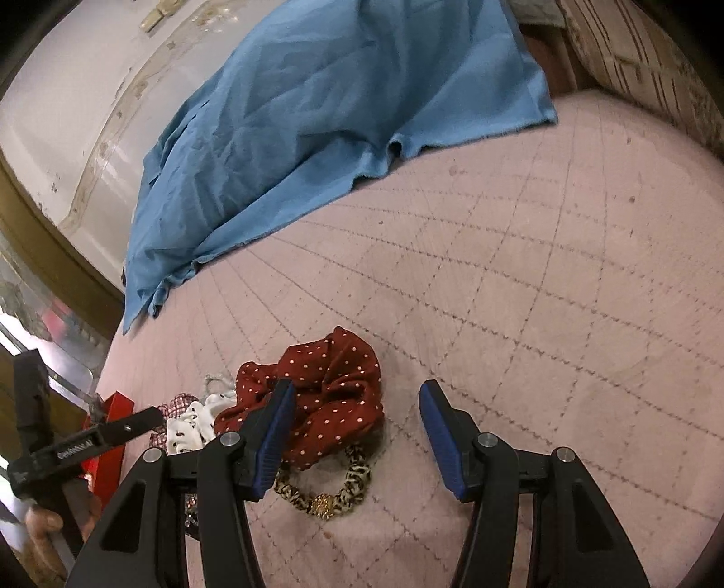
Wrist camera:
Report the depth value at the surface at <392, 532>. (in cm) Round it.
9

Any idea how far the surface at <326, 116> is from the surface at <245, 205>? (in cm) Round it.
20

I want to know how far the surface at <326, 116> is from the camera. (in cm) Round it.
29

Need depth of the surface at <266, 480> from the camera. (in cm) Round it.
7

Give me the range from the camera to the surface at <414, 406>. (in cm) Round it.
13

